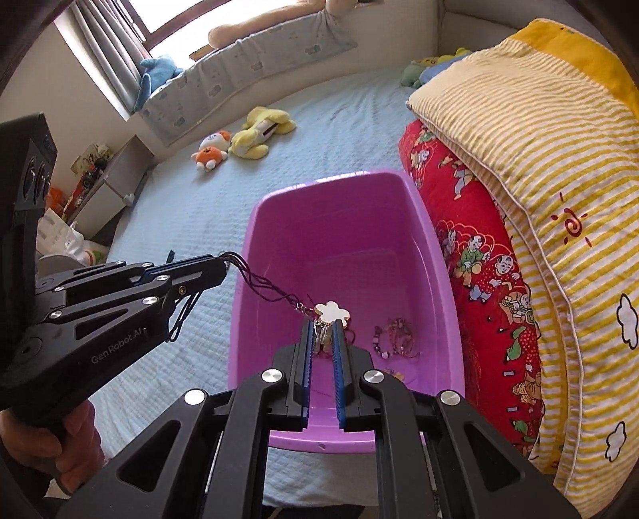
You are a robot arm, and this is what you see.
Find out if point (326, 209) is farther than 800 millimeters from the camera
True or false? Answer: False.
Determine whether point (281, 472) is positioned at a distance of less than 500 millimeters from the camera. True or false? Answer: True.
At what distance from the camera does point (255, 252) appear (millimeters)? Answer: That's 348 millimeters.
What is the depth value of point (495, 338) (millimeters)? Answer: Somewhere near 200 millimeters.
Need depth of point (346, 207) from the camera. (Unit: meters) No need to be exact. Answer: 0.39 meters or so.
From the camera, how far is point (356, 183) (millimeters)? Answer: Estimated at 351 millimeters.
